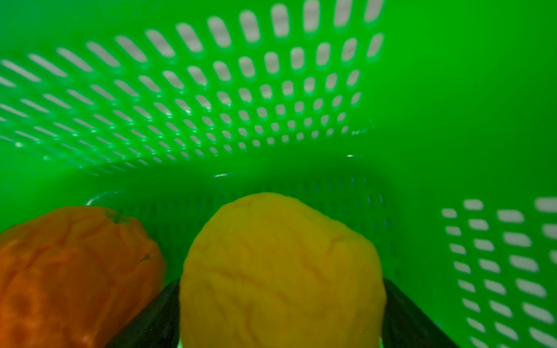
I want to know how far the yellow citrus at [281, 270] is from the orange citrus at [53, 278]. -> 7.2 cm
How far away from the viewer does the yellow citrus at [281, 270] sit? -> 6.8 cm
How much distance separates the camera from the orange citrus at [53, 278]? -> 7.4 cm
